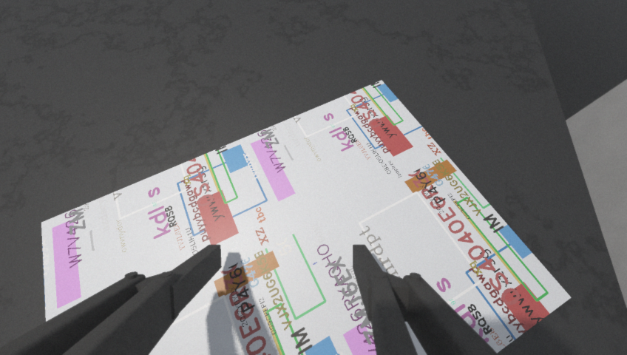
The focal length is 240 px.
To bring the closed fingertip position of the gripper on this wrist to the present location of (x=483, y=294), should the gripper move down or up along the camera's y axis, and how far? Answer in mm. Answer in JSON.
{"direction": "down", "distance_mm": 26}

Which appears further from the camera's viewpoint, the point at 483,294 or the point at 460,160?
the point at 460,160

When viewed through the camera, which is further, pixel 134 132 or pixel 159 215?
pixel 134 132

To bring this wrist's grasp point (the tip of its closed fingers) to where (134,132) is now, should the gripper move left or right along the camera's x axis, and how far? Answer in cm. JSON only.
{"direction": "left", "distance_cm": 13.8}

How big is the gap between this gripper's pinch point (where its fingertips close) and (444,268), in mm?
105

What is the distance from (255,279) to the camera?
6.24 inches

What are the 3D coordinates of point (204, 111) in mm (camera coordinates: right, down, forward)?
(-98, -60, 218)

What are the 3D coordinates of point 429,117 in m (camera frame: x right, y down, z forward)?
(0.102, -0.052, 0.212)

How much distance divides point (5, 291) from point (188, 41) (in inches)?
9.83

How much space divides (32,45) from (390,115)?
1.247 feet

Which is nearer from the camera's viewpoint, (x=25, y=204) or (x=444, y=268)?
(x=444, y=268)

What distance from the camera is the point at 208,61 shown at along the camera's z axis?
9.62 inches

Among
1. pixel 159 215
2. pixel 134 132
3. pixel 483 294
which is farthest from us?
pixel 134 132

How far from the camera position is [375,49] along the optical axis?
0.25 metres

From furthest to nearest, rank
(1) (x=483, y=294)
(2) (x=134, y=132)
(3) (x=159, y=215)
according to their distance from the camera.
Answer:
(2) (x=134, y=132)
(3) (x=159, y=215)
(1) (x=483, y=294)

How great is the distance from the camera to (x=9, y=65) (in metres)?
0.24

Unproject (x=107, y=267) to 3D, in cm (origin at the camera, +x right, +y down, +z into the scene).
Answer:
(-13.8, 6.0, 16.3)

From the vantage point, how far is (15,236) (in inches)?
6.78

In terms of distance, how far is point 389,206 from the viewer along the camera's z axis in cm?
17.8

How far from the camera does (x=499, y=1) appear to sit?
28.2 centimetres

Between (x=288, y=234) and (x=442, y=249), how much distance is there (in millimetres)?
106

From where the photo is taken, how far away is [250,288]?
156 millimetres

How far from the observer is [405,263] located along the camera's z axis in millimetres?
162

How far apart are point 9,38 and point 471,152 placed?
1.582 feet

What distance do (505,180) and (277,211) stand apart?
0.578 ft

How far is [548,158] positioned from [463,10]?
0.633ft

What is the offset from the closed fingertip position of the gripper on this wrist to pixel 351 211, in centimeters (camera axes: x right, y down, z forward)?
(4.5, -2.4, 2.9)
